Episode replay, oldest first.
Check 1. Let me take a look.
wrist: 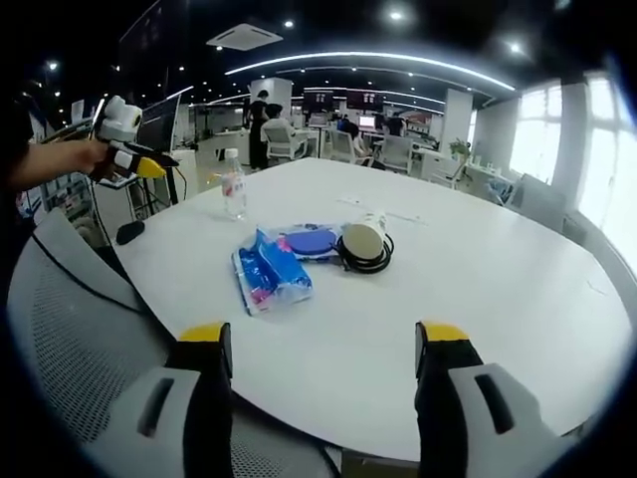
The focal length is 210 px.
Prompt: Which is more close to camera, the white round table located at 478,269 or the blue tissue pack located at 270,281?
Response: the blue tissue pack

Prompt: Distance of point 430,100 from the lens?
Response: 429.1 cm

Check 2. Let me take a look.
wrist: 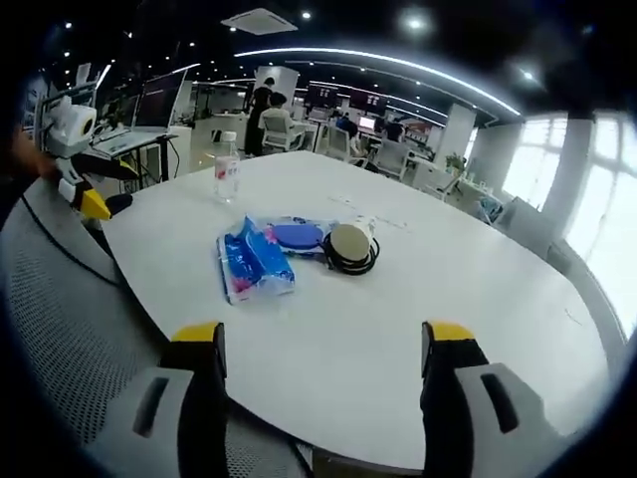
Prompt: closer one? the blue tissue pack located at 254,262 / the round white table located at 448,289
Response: the blue tissue pack

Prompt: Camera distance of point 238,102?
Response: 479.9 cm

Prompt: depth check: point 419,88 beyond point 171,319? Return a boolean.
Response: true

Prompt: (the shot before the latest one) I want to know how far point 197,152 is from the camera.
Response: 466.9 cm

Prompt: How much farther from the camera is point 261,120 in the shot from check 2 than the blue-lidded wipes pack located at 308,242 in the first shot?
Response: 229.7 cm

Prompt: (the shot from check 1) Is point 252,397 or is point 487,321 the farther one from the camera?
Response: point 487,321

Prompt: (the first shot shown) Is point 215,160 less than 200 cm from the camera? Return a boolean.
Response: false

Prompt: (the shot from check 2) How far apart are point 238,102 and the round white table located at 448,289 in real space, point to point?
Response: 648.6 cm

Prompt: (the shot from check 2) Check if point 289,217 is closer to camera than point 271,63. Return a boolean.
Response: true

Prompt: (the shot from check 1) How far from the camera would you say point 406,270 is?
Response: 37.2 cm

